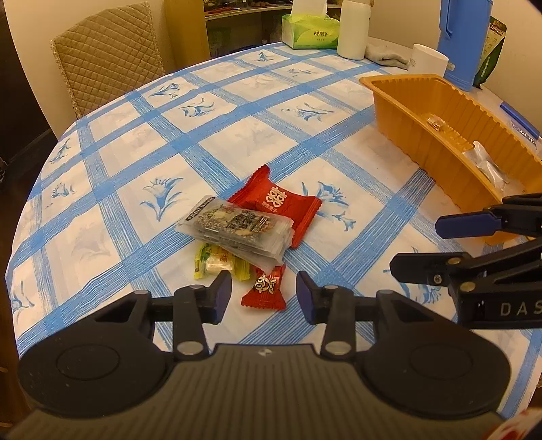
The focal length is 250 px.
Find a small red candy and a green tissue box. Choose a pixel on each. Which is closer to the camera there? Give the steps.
Small red candy: pixel (260, 194), depth: about 20.6 cm
Green tissue box: pixel (301, 31), depth: about 48.0 cm
Compare the depths: 20.6 < 48.0
Closer: small red candy
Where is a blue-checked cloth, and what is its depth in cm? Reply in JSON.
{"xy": [97, 237], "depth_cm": 21.7}
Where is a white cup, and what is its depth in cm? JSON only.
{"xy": [426, 60], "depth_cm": 35.9}
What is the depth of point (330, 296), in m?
0.097
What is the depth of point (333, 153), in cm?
27.5
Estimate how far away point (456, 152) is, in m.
0.182
